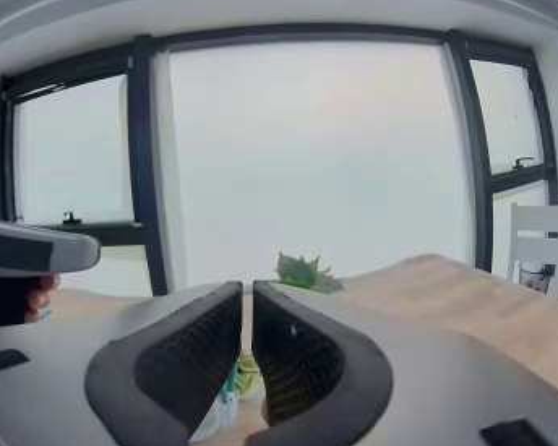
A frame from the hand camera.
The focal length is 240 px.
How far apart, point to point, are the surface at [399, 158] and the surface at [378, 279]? They're about 70.6 cm apart.
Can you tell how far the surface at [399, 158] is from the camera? The camera is 116.1 cm from the surface at [399, 158].
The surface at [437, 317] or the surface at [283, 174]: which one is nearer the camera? I'd say the surface at [437, 317].
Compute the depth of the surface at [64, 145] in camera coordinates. About 88.4 cm.
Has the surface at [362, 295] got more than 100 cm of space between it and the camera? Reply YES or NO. NO.
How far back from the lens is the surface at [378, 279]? Estimated at 74.8 cm.
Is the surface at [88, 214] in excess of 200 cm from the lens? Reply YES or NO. NO.
